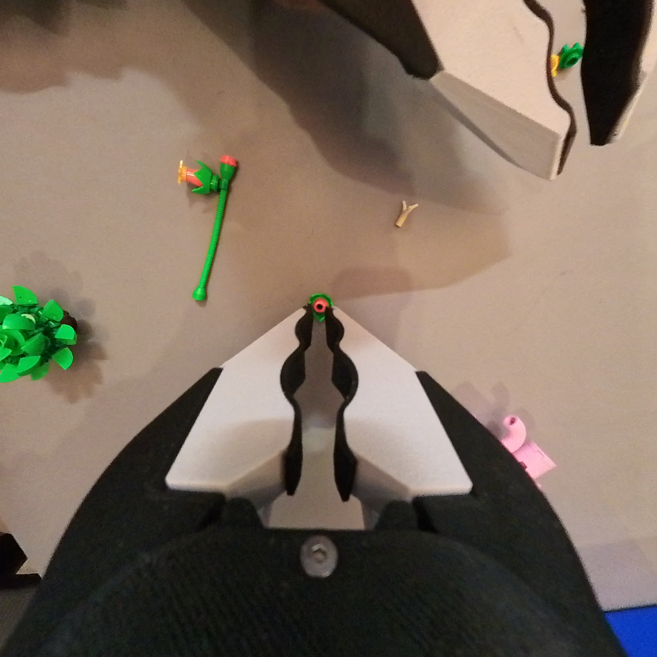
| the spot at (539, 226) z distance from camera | 15.6 cm |
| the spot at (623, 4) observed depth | 7.8 cm |
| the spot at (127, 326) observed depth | 17.9 cm |
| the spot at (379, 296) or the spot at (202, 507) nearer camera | the spot at (202, 507) |
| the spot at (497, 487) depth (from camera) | 6.4 cm |
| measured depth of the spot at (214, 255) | 16.6 cm |
